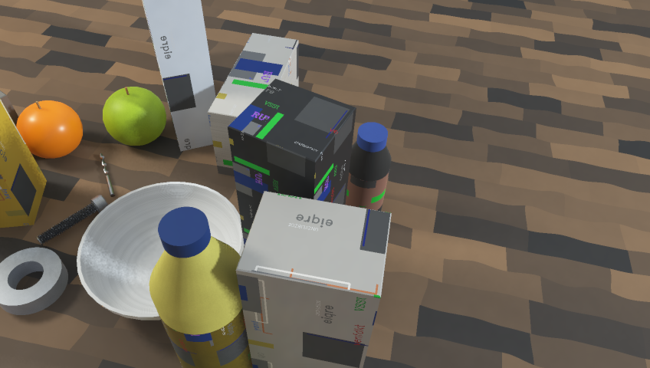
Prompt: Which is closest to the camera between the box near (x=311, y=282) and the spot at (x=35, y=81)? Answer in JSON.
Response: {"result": "box near (x=311, y=282)"}

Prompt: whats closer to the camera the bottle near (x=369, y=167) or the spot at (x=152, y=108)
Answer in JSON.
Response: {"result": "bottle near (x=369, y=167)"}

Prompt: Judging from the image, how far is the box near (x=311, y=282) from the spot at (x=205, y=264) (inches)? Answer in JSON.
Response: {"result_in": 2.7}

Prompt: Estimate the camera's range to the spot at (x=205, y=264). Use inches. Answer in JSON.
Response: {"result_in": 12.5}

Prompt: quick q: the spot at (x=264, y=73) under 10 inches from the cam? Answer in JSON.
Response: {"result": false}

